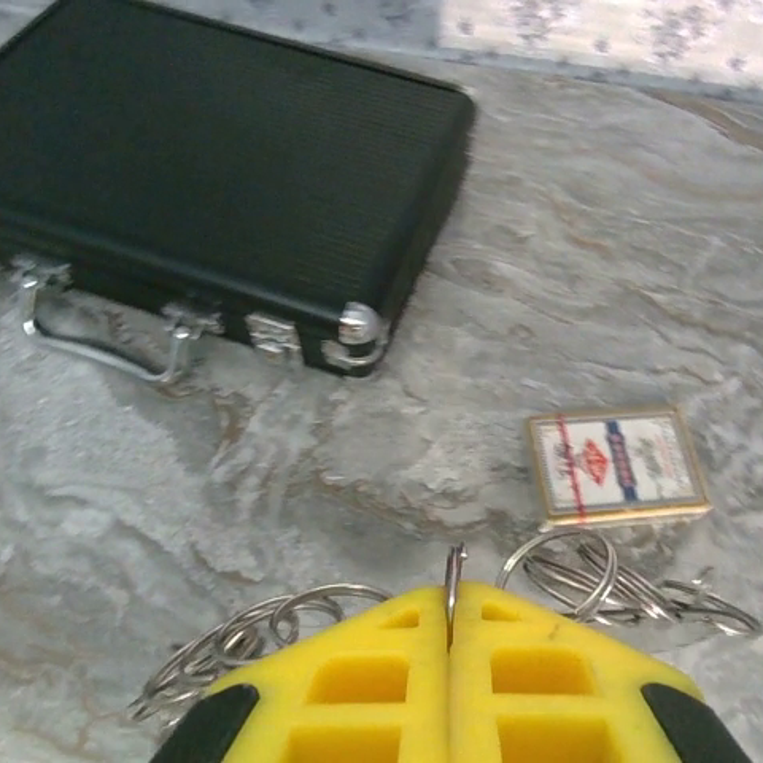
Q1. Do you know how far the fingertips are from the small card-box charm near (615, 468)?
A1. around 25 centimetres

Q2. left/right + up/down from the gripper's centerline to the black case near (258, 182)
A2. 10 centimetres to the left and 3 centimetres up

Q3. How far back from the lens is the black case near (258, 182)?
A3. around 34 centimetres

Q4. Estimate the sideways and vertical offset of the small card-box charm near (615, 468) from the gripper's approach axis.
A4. 9 centimetres to the right and 11 centimetres down

